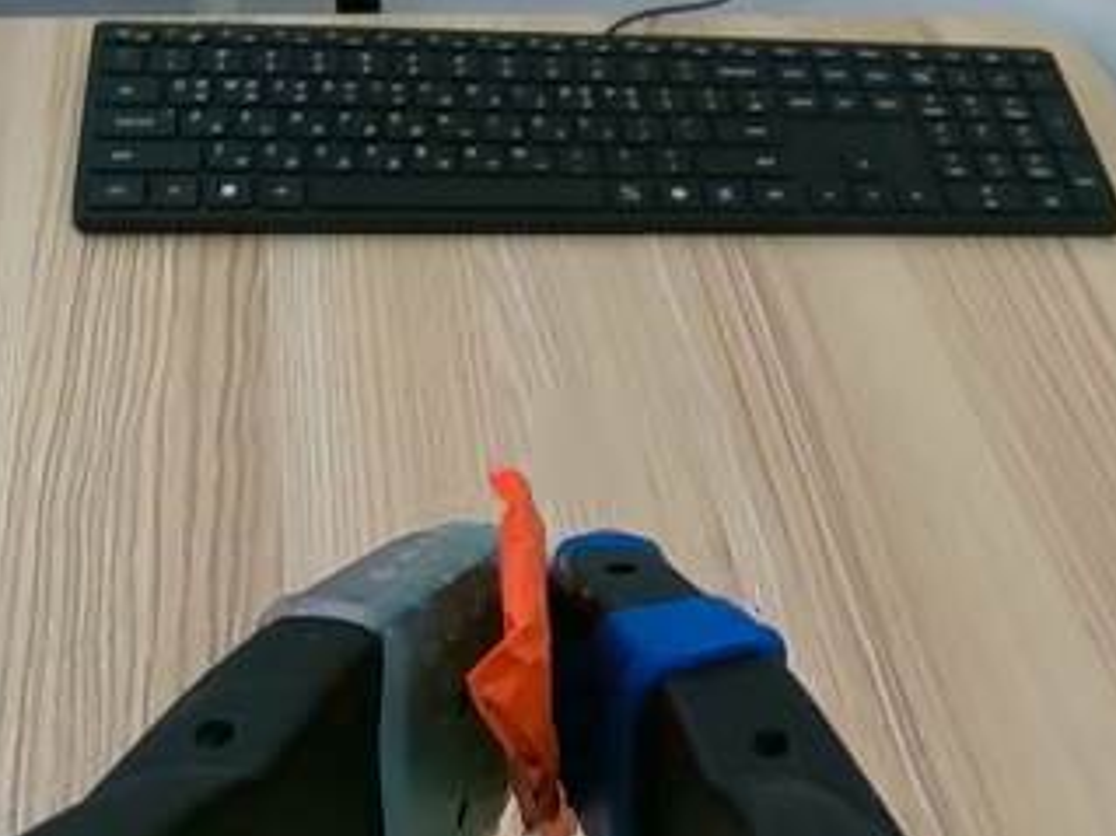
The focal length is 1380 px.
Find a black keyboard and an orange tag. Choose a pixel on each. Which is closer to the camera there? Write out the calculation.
Black keyboard: pixel (218, 127), depth ≈ 52.3 cm
Orange tag: pixel (509, 687), depth ≈ 11.1 cm
Compare the depths: 11.1 < 52.3
Closer: orange tag
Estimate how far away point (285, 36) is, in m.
0.56
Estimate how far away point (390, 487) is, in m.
0.44
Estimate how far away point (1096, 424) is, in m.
0.50
